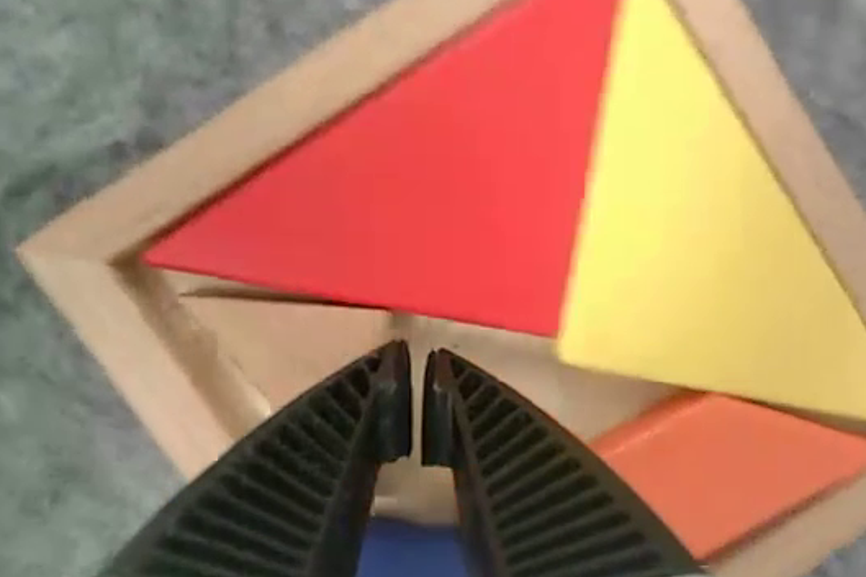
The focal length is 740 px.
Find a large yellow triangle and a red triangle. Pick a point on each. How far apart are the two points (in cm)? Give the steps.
Large yellow triangle: pixel (703, 287), depth ≈ 14.0 cm
Red triangle: pixel (429, 202), depth ≈ 13.5 cm
Difference across the image ≈ 5.4 cm
Depth difference = 14.0 - 13.5 = 0.5 cm
Total distance = √(difference across the image² + depth difference²) = √(5.4² + 0.5²) = 5.4 cm
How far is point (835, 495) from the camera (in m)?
0.14
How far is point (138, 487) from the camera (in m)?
0.14
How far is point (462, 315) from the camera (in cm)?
13.6
